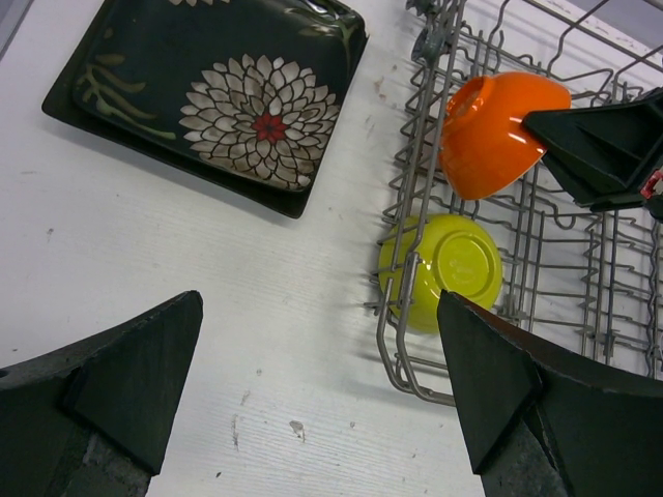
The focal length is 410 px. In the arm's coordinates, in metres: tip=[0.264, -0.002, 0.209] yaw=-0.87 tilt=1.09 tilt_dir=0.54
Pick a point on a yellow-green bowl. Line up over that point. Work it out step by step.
Yellow-green bowl: at (461, 263)
Spot straight below the gripper: (256, 332)
Error right in the image ≈ 0.157 m
Error up in the image ≈ 0.054 m
Image right, in the arm's axes = (cos(yaw), sin(yaw)) = (cos(-0.87), sin(-0.87)) = (0.645, -0.764)
Image up, in the arm's axes = (-sin(yaw), cos(yaw)) = (0.764, 0.645)
Move = error right × image right + error up × image up = 0.157 × (0.645, -0.764) + 0.054 × (0.764, 0.645) = (0.143, -0.085) m
Target = tip + move = (0.264, -0.002) + (0.143, -0.085) = (0.407, -0.087) m
Length of the move = √(0.143² + (-0.085)²) = 0.166 m
Already lined up (within 0.02 m)? 0.166 ≥ 0.02, so no
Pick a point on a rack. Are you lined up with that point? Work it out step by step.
Rack: at (581, 287)
Spot straight below the gripper: (256, 332)
Error right in the image ≈ 0.348 m
Error up in the image ≈ 0.049 m
Image right, in the arm's axes = (cos(yaw), sin(yaw)) = (cos(-0.87), sin(-0.87)) = (0.645, -0.764)
Image up, in the arm's axes = (-sin(yaw), cos(yaw)) = (0.764, 0.645)
Move = error right × image right + error up × image up = 0.348 × (0.645, -0.764) + 0.049 × (0.764, 0.645) = (0.262, -0.234) m
Target = tip + move = (0.264, -0.002) + (0.262, -0.234) = (0.526, -0.236) m
Length of the move = √(0.262² + (-0.234)²) = 0.351 m
Lined up (within 0.02 m)? 0.351 ≥ 0.02, so no
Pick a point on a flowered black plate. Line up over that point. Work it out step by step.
Flowered black plate: at (226, 90)
Spot straight below the gripper: (256, 332)
Error right in the image ≈ -0.037 m
Error up in the image ≈ 0.200 m
Image right, in the arm's axes = (cos(yaw), sin(yaw)) = (cos(-0.87), sin(-0.87)) = (0.645, -0.764)
Image up, in the arm's axes = (-sin(yaw), cos(yaw)) = (0.764, 0.645)
Move = error right × image right + error up × image up = -0.037 × (0.645, -0.764) + 0.200 × (0.764, 0.645) = (0.129, 0.157) m
Target = tip + move = (0.264, -0.002) + (0.129, 0.157) = (0.393, 0.155) m
Length of the move = √(0.129² + 0.157²) = 0.203 m
Already lined up (within 0.02 m)? 0.203 ≥ 0.02, so no
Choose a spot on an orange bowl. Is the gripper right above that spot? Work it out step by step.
Orange bowl: at (489, 150)
Spot straight below the gripper: (256, 332)
Error right in the image ≈ 0.154 m
Error up in the image ≈ 0.132 m
Image right, in the arm's axes = (cos(yaw), sin(yaw)) = (cos(-0.87), sin(-0.87)) = (0.645, -0.764)
Image up, in the arm's axes = (-sin(yaw), cos(yaw)) = (0.764, 0.645)
Move = error right × image right + error up × image up = 0.154 × (0.645, -0.764) + 0.132 × (0.764, 0.645) = (0.200, -0.033) m
Target = tip + move = (0.264, -0.002) + (0.200, -0.033) = (0.464, -0.035) m
Length of the move = √(0.200² + (-0.033)²) = 0.203 m
Lined up (within 0.02 m)? 0.203 ≥ 0.02, so no
